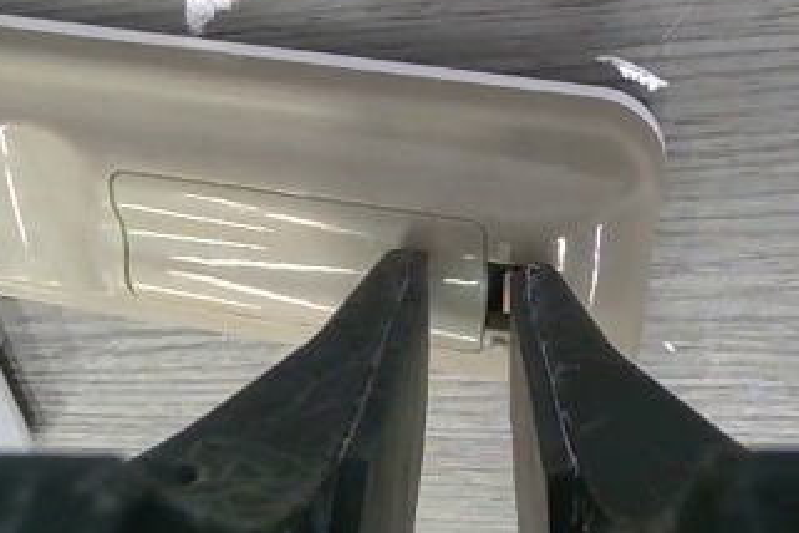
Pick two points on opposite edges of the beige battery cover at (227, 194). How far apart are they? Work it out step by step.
Actual size: about 4.4 cm
Opposite edges: (212, 326), (246, 46)
Size in the image = sqrt((246 - 212)^2 + (326 - 46)^2) = 282 px
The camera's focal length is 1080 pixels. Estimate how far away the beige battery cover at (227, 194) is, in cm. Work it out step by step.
Distance from the camera = focal length * actual size / size in the image = 1080 * 4.4 / 282 = 16.9 cm
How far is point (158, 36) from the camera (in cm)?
16.1
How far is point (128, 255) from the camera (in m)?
0.16
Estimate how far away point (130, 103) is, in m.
0.15
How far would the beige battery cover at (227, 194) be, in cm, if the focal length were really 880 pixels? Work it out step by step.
Distance from the camera = focal length * actual size / size in the image = 880 * 4.4 / 282 = 13.7 cm
